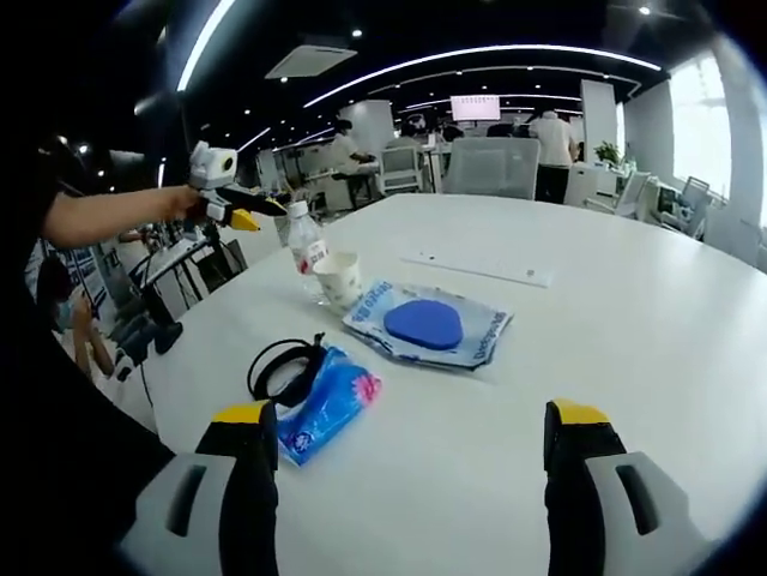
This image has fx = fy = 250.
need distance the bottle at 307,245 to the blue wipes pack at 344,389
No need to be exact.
0.24 m
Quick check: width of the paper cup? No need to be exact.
0.06 m
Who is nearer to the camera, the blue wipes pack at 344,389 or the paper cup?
the blue wipes pack
